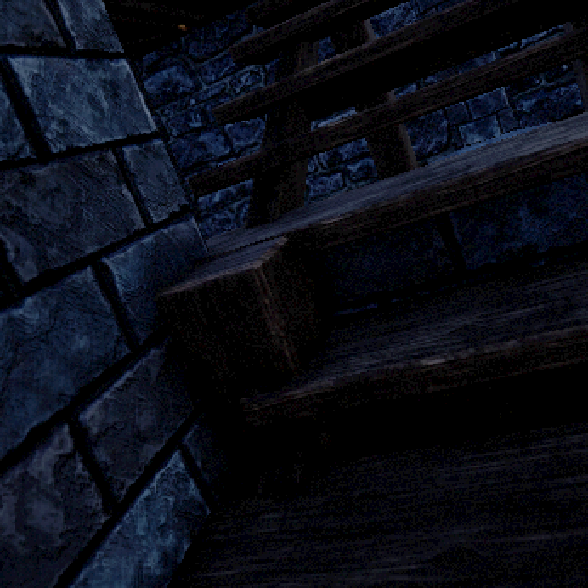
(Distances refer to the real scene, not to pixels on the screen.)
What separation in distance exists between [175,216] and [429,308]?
1.97 ft

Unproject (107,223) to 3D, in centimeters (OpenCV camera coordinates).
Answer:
(-35, -14, 104)

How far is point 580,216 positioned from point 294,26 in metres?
1.36

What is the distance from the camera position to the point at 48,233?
0.91 meters

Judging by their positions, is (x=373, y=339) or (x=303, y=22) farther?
(x=303, y=22)

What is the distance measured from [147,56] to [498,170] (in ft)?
22.1

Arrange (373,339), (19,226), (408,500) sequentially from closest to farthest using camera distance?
(19,226)
(408,500)
(373,339)

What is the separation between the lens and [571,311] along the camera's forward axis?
2.88ft

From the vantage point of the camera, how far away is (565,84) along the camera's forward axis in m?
5.42

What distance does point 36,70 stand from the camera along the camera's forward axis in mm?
961

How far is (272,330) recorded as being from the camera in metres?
1.04

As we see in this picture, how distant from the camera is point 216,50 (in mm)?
6414

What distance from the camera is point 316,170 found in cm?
661

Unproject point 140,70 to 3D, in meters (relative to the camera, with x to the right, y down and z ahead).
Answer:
(-1.95, -2.89, 6.81)

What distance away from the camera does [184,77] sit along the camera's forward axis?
21.9ft

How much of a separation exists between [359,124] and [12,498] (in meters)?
1.06

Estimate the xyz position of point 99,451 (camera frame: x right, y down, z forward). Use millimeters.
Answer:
(-304, 241, 911)

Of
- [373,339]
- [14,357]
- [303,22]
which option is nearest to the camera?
[14,357]

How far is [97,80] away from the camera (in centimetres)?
111

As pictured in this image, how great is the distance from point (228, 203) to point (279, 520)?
6.40 meters

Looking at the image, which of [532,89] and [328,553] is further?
[532,89]

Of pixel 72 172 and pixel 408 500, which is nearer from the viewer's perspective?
pixel 408 500

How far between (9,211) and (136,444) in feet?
1.44
